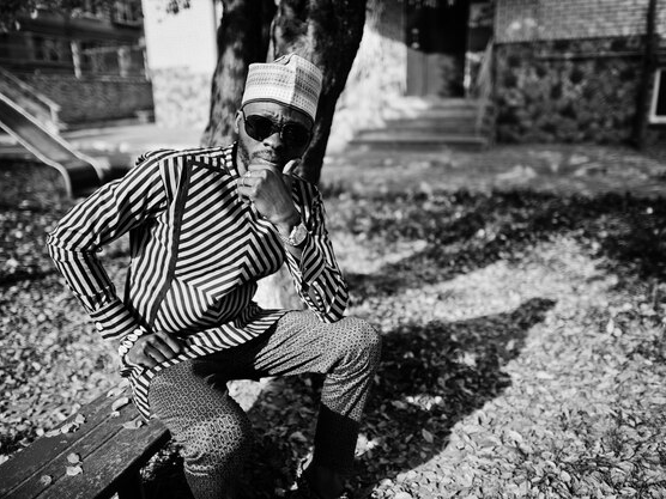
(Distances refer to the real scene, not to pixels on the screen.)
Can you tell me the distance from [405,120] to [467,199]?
5959 mm

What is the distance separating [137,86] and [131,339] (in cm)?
2514

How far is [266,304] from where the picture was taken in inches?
144

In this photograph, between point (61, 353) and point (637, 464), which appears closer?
point (637, 464)

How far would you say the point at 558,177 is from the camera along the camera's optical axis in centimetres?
886

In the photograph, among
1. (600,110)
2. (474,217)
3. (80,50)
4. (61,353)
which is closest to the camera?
(61,353)

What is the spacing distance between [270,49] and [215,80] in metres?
1.23

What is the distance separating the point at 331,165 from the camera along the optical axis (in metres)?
10.7

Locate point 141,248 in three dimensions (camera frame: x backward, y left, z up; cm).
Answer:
(-209, 79, 0)

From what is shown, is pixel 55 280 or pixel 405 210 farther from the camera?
pixel 405 210

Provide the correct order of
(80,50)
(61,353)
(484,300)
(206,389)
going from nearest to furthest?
(206,389) → (61,353) → (484,300) → (80,50)

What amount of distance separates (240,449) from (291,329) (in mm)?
630

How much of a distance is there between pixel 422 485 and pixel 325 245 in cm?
139

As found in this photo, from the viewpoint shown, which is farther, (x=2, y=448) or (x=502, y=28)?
(x=502, y=28)

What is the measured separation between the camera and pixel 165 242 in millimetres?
2065

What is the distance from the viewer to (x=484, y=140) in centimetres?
1163

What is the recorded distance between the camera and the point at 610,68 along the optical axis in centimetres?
1115

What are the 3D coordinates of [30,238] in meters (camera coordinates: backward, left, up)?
(-5.86, 3.48, 0.12)

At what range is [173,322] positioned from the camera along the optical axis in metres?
2.11

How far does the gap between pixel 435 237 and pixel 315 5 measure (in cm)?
356

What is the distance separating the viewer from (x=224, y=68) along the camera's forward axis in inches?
169

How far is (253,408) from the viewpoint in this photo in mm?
3200

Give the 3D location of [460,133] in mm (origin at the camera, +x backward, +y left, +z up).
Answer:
(-12262, -3120, 2838)
